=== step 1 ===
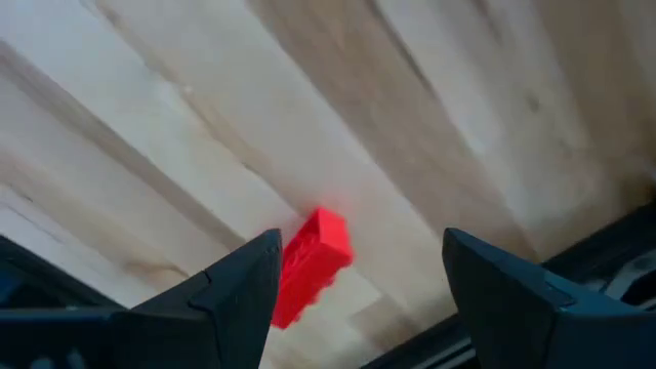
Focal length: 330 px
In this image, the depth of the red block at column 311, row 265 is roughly 16.8 cm.
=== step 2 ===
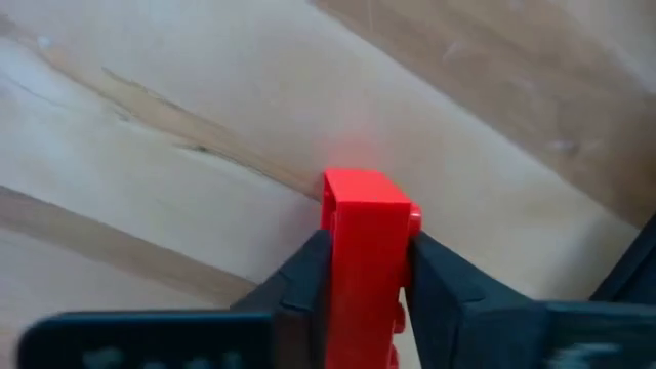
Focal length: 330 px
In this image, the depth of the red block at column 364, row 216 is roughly 8.4 cm.
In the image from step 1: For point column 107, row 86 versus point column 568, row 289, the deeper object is point column 107, row 86.
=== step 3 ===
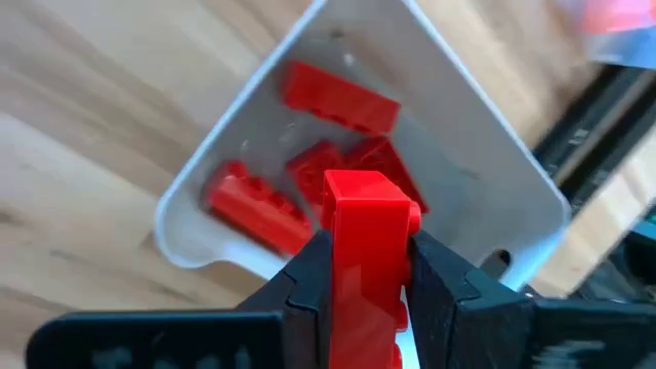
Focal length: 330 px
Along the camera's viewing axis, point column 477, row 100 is 15.6 cm out.
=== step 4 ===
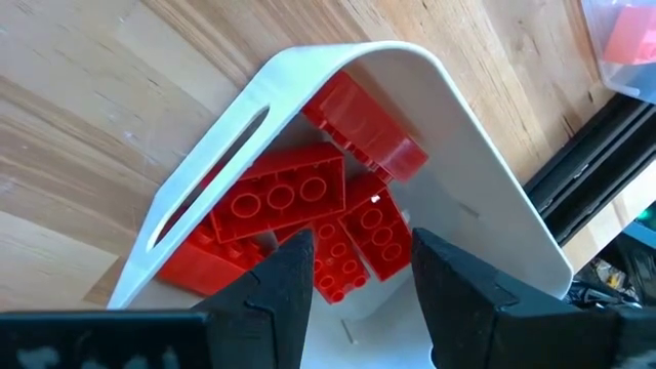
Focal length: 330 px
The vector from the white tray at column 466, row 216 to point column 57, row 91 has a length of 23.7 cm.
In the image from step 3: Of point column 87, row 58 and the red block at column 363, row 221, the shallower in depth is the red block at column 363, row 221.
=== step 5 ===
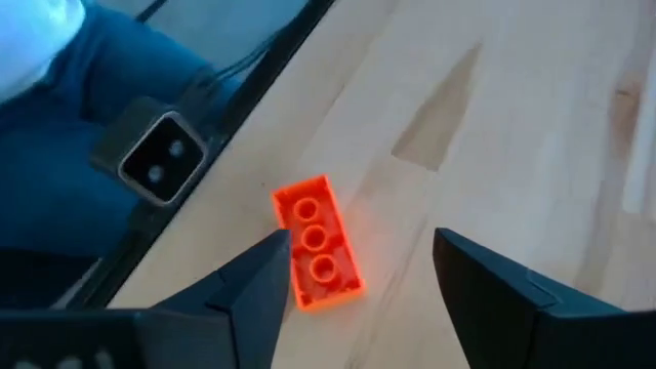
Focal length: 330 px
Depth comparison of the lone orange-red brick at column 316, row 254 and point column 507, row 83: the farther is point column 507, row 83.
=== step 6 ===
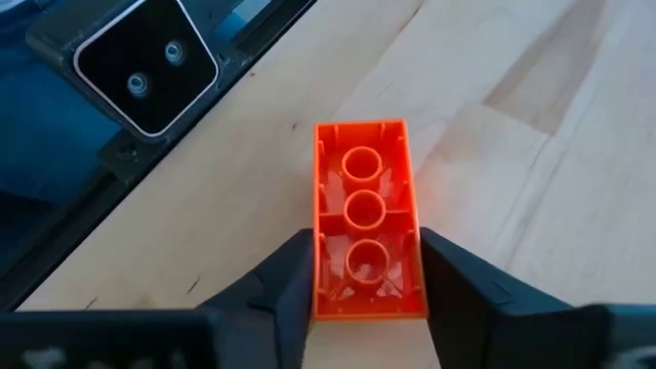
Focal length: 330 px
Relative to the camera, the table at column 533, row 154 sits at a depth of 13.0 cm.
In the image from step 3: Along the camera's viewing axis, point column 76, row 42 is 16.5 cm out.
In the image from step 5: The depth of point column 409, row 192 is 19.4 cm.
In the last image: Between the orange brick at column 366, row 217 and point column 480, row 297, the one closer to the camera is point column 480, row 297.
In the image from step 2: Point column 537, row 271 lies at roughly 14.2 cm from the camera.
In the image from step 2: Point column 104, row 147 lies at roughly 9.6 cm from the camera.
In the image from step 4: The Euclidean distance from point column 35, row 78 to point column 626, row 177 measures 38.9 cm.
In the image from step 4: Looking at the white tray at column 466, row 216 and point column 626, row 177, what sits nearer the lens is the white tray at column 466, row 216.
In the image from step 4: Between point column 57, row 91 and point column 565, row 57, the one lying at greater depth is point column 565, row 57.
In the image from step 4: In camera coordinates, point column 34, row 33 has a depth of 11.9 cm.
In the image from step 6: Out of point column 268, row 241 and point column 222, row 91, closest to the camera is point column 268, row 241.
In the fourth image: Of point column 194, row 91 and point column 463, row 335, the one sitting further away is point column 194, row 91.
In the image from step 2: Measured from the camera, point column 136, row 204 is 10.3 cm away.
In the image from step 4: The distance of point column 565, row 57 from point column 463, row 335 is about 22.4 cm.
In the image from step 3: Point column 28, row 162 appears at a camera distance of 17.4 cm.
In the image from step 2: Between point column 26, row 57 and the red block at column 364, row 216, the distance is 9.8 cm.
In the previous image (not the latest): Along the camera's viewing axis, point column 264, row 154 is 21.6 cm out.
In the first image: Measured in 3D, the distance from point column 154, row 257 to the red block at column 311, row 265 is 9.9 cm.
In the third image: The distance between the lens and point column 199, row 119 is 19.4 cm.
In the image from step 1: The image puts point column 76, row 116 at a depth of 15.5 cm.
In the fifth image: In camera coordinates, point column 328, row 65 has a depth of 24.6 cm.
